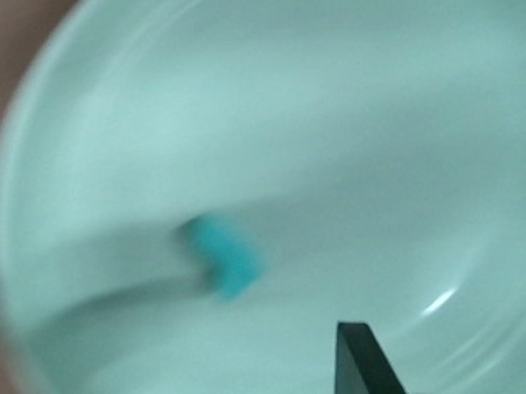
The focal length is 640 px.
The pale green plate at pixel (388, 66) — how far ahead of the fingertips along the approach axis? 3.4 centimeters along the approach axis.
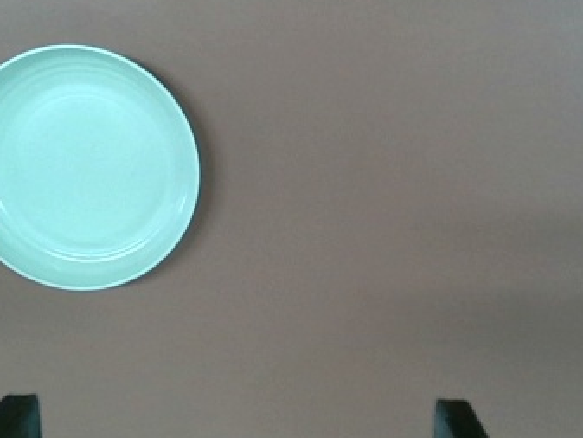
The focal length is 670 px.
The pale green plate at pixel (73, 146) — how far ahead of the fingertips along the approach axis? 39.3 centimeters along the approach axis.
